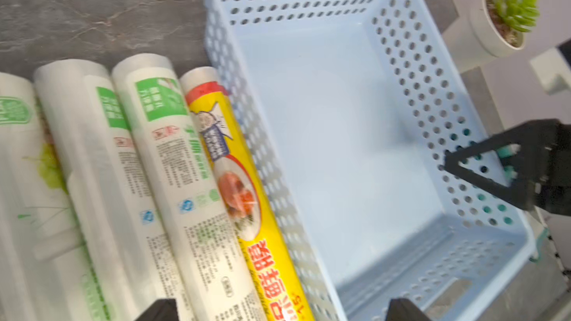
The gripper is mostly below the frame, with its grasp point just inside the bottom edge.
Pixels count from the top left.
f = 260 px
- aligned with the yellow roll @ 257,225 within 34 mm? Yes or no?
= No
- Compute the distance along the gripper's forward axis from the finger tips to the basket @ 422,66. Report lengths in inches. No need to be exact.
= 11
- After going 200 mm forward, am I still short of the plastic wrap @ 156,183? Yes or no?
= No
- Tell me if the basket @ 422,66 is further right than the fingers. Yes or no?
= Yes
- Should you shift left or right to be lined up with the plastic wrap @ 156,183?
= left
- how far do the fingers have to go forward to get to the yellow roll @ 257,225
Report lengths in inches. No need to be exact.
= 4
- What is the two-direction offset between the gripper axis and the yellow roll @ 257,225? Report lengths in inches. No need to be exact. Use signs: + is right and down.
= -1, 2
